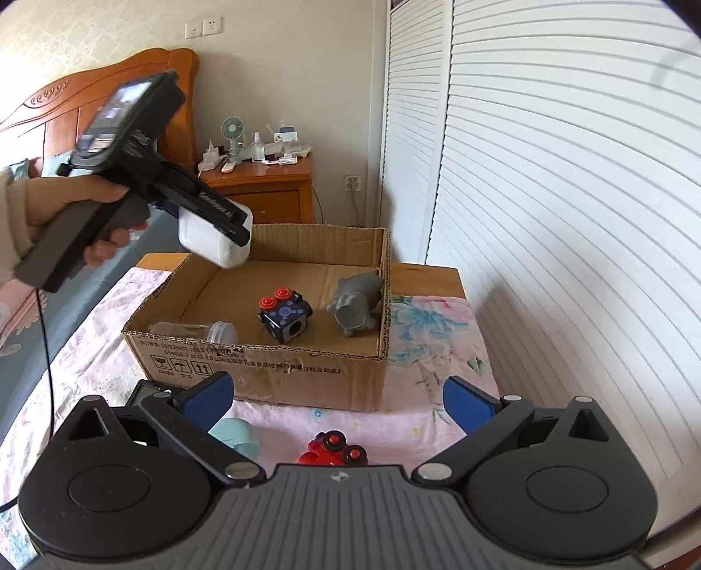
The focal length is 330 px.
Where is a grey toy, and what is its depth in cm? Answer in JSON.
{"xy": [356, 295], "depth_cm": 33.0}
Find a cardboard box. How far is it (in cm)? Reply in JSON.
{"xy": [324, 368], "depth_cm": 25.7}
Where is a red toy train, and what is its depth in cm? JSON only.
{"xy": [327, 450], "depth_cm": 24.0}
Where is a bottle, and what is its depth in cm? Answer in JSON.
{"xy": [259, 149], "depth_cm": 122.4}
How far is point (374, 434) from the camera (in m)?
0.277
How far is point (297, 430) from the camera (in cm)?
28.0
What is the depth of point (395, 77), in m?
1.073
